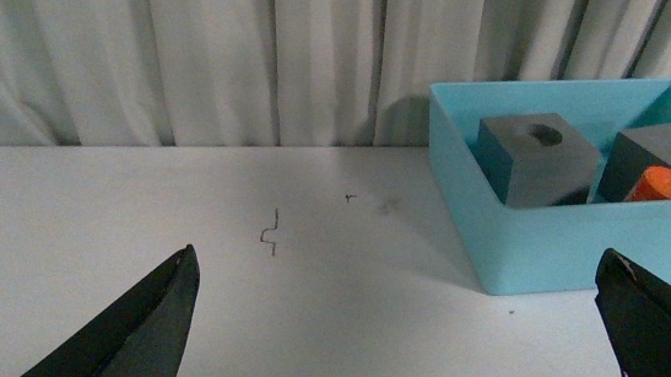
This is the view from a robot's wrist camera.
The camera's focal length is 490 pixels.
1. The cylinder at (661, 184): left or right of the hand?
Right.
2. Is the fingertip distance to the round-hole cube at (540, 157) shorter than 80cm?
Yes.
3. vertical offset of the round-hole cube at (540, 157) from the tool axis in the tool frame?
Down by 17.0cm.
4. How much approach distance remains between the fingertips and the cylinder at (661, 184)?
28.6cm.
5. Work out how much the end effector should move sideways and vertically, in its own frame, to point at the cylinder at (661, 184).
Right by 27.9cm, then down by 17.6cm.
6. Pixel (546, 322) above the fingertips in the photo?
No.
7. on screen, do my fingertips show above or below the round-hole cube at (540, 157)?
Below.
